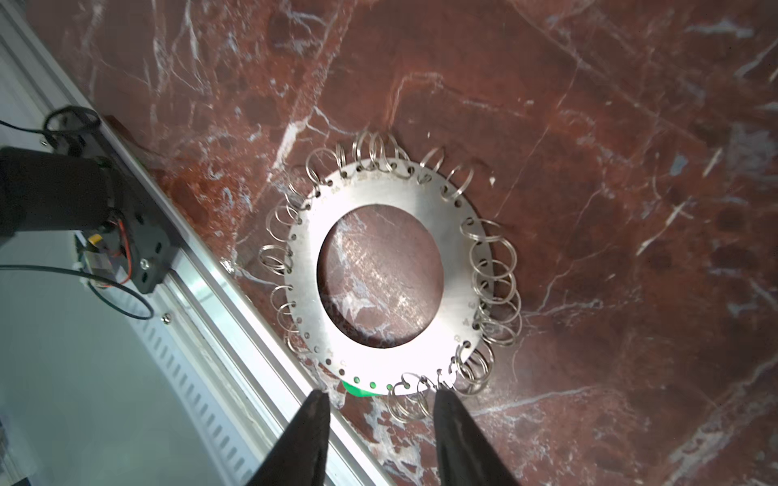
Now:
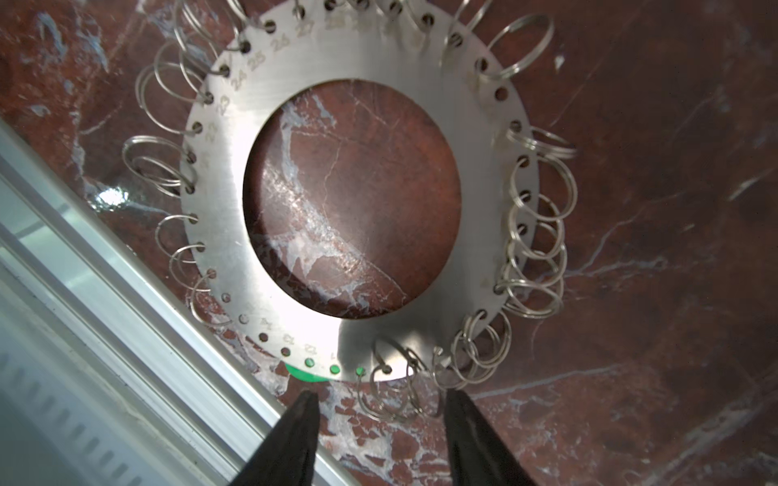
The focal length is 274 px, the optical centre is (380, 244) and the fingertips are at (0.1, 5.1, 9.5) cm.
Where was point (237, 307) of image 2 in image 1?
[313, 341]
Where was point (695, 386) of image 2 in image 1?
[661, 408]
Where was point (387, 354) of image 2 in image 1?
[405, 373]
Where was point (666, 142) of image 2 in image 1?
[576, 220]
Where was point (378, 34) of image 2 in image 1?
[385, 180]
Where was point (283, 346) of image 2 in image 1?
[340, 368]
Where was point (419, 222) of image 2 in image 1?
[420, 283]
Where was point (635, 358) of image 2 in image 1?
[600, 381]
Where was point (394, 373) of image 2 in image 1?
[411, 388]
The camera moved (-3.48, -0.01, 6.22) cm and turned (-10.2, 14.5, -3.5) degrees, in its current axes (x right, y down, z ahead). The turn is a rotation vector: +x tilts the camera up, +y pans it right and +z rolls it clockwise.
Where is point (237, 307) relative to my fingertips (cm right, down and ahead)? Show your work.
In image 1: (313, 341)
Lens distortion: small, but non-square pixels can throw off triangulation
Depth ~ 12.1 cm
Right of the camera ~ -6.3 cm
Down from the camera ~ 2.6 cm
From the fingertips = (right, down, depth) - fingertips = (-6.3, 2.6, 12.1) - (0.1, 5.1, 9.5) = (-6.4, -2.5, 2.6) cm
Is that point where the fingertips would close? no
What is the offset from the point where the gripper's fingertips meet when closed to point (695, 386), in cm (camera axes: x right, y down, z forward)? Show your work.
In image 1: (661, 408)
Lens distortion: small
Corrected for the turn = (661, 408) rotated by (10.2, -14.5, 3.5) degrees = (526, 337)
Parallax in x = 526 - 695 = -169 px
Pixels from centre = 526 - 380 = 146 px
Depth = (focal length * move right - pixels from centre * move ahead) / parallax = (274 * (-3.48) - 146 * 6.22) / (-169) = (-953.52 - 908.12) / (-169) = -1861.64 / (-169) = 11.0 cm
Right of the camera ~ 12.7 cm
Down from the camera ~ 5.3 cm
From the fingertips = (right, down, depth) - fingertips = (12.7, 5.3, 11.0) - (0.1, 5.1, 9.5) = (12.6, 0.2, 1.5) cm
Is that point where the fingertips would close? no
